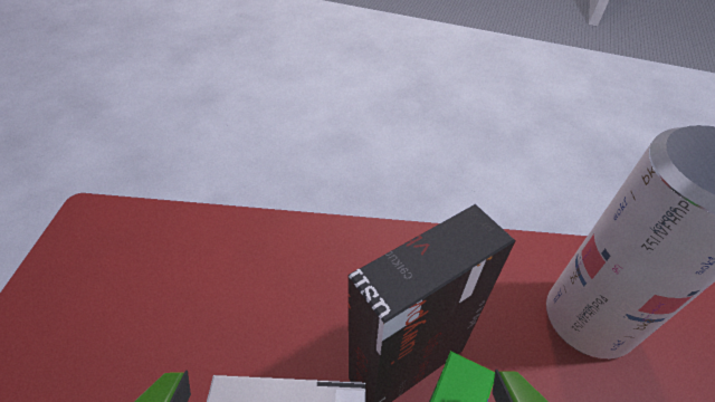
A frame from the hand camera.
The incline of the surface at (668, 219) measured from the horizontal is 90 deg.
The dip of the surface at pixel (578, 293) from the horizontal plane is 90 deg.
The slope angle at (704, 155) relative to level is 0 deg.
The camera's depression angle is 49 deg.
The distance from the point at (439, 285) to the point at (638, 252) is 4in.
